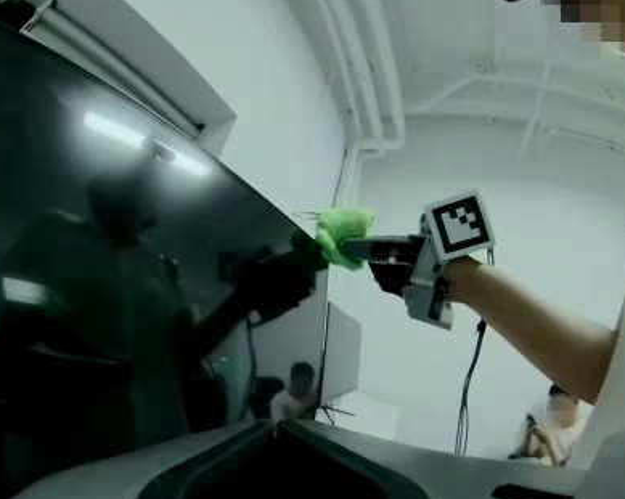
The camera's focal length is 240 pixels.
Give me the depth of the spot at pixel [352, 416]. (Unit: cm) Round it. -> Roughly 101 centimetres.
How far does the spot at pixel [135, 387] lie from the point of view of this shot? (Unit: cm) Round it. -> Roughly 11 centimetres.
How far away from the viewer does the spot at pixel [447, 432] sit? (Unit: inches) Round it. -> Roughly 48 inches.
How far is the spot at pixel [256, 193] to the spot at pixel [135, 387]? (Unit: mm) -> Roughly 205 millimetres.
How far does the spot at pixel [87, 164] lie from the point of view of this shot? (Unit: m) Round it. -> Roughly 0.11 metres.
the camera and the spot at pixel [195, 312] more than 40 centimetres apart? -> No.
